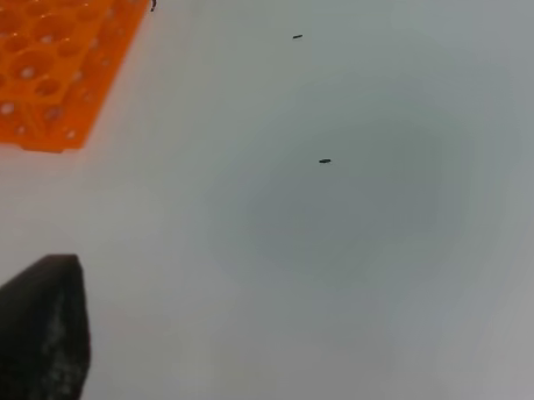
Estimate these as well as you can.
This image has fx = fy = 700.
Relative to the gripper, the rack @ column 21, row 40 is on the left.
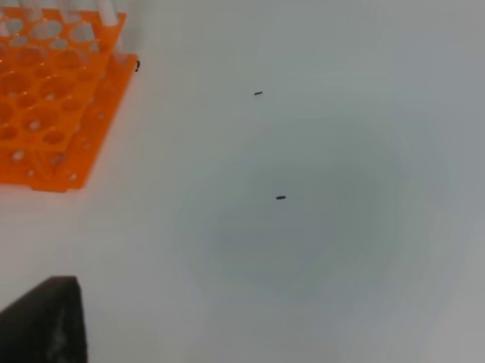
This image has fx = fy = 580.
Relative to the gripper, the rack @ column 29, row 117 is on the left.
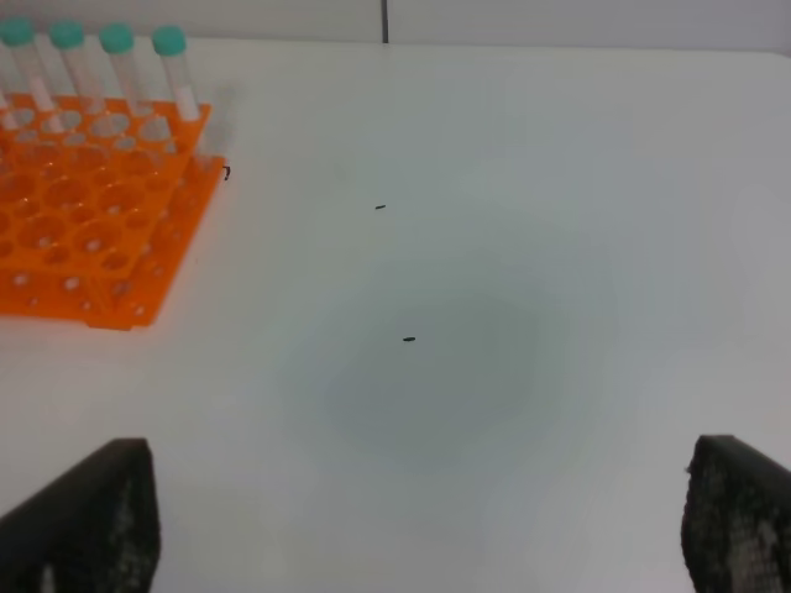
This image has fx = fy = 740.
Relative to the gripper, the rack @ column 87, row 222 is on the left.
